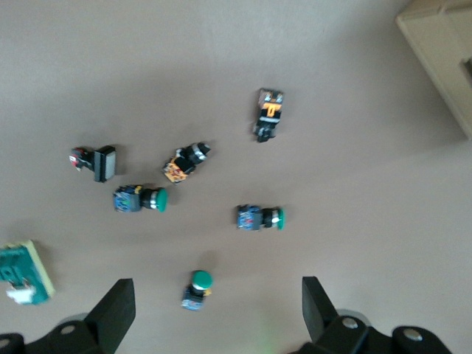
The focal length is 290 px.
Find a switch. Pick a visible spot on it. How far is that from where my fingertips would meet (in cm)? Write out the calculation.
Where the fingertips would meet: at (218, 282), depth ≈ 16.4 cm
Switch: at (23, 273), depth ≈ 47.8 cm
Ahead = object depth - fingertip depth = 47.8 - 16.4 = 31.4 cm
Right of the fingertips ≈ -35.0 cm
Down from the fingertips ≈ 10.2 cm
Distance = √(ahead² + right² + down²) = √(31.4² + (-35.0)² + 10.2²) = 48.1 cm
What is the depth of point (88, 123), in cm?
42.5
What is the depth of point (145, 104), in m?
0.418
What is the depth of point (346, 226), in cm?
52.6
